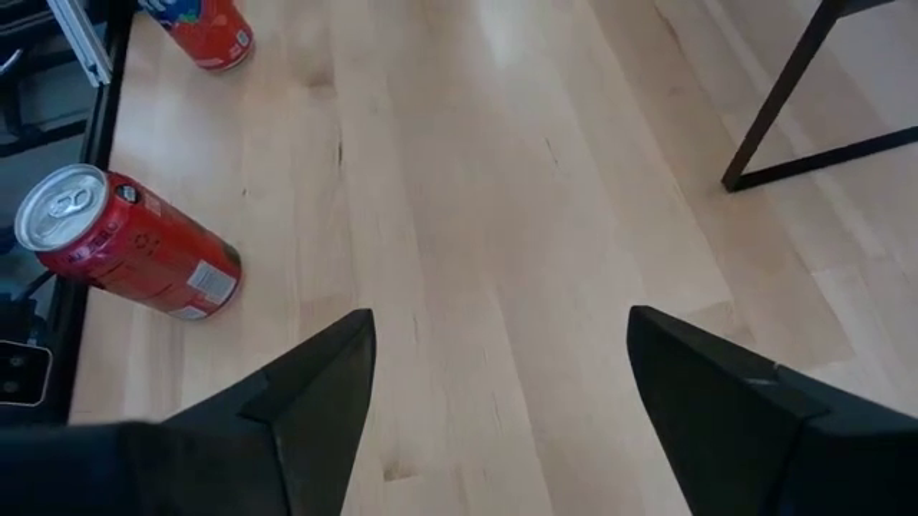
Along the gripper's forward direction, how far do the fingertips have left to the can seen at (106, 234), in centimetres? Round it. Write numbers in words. fourteen centimetres
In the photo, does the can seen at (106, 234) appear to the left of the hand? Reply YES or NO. YES
